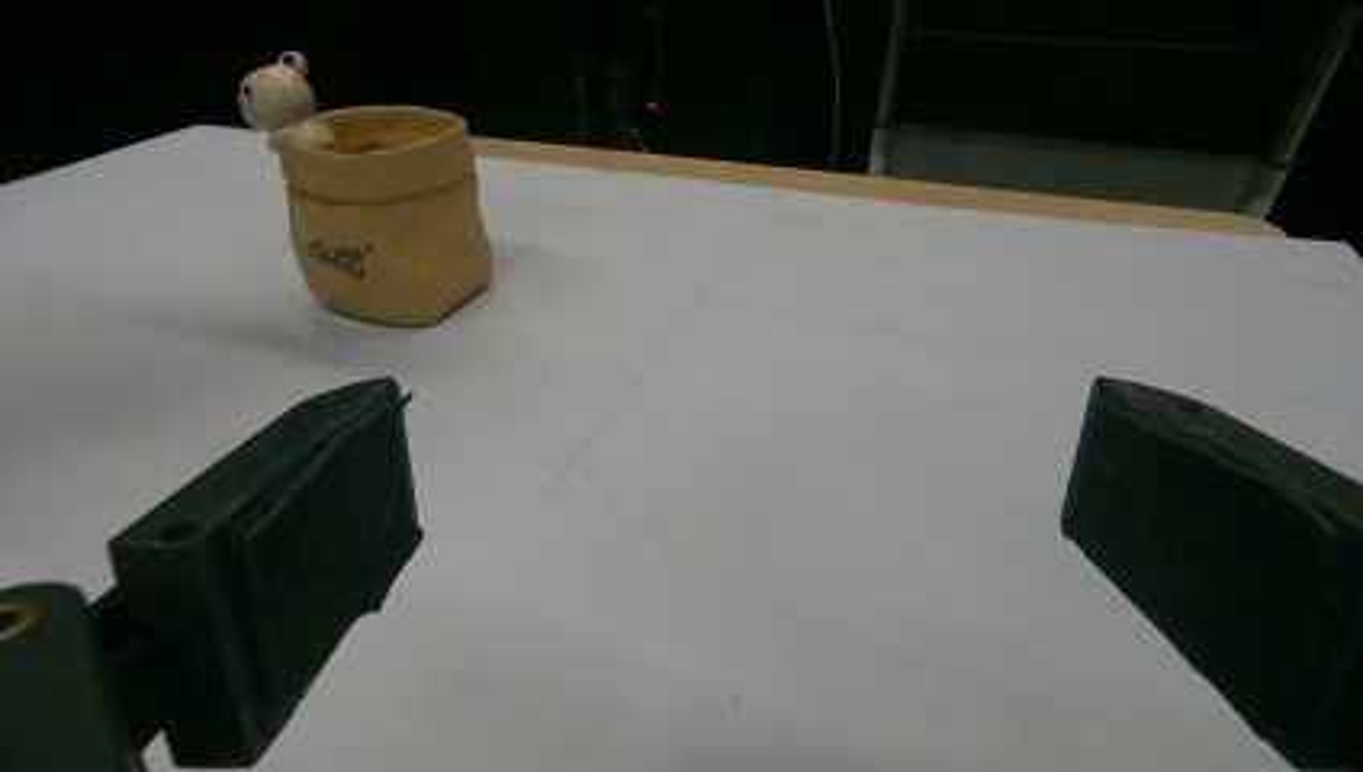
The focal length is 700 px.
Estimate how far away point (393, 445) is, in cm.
8.3
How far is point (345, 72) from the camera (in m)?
1.402
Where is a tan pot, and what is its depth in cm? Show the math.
Location: (387, 220)
Opposite edges: (291, 229), (478, 196)
Span in the image = √((478 - 291)² + (229 - 196)²) = 190 px
Real span ≈ 7.9 cm
Distance = focal length · real span / span in the image = 700 · 7.9 / 190 = 29.1 cm
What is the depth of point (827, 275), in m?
0.337
